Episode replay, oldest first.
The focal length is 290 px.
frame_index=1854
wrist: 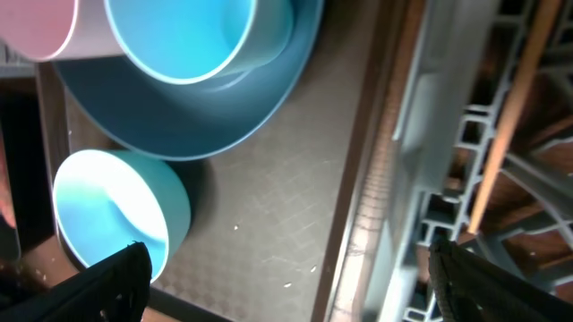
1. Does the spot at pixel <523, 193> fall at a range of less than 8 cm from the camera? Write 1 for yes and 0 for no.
0
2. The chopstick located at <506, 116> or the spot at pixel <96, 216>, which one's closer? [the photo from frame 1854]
chopstick located at <506, 116>
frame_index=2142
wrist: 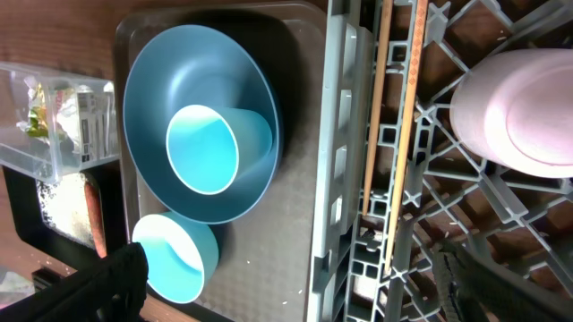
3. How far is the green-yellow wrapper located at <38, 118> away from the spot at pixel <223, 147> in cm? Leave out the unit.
29.5
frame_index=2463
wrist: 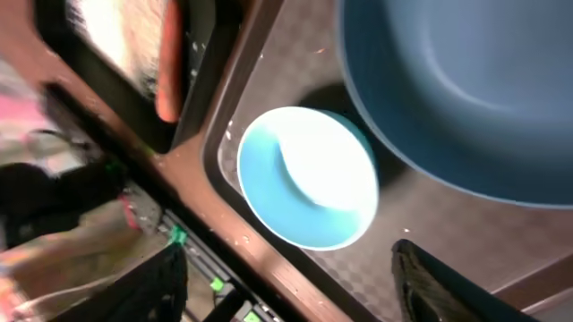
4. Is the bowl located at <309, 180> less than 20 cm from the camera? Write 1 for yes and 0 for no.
0
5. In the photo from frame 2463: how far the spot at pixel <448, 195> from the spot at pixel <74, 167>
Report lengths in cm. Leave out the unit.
47.9
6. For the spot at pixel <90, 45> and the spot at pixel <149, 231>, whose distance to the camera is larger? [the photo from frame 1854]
spot at pixel <149, 231>
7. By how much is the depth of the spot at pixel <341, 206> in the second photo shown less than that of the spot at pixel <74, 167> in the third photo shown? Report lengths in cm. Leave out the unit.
19.6
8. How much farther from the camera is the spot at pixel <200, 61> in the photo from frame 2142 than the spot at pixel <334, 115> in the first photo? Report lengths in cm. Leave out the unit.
11.9
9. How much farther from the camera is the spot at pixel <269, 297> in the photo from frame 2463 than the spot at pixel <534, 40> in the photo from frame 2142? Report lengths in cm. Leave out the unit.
15.8
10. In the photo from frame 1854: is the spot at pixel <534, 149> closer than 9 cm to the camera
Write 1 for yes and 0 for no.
0
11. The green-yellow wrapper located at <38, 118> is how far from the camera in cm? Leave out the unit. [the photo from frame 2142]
40.2
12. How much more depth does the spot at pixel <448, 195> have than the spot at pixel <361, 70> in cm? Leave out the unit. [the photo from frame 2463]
3.5
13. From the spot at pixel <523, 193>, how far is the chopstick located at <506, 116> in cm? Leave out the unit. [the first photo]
5.6
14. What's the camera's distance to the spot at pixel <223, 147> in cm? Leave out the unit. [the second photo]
31.5
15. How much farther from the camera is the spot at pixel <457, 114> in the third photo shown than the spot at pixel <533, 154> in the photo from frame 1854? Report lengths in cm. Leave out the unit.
3.6
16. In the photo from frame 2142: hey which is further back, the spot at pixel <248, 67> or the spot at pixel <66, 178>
spot at pixel <66, 178>
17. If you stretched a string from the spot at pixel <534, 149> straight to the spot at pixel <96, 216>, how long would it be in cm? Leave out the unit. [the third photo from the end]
34.4
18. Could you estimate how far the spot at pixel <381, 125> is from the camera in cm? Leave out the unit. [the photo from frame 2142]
24.8
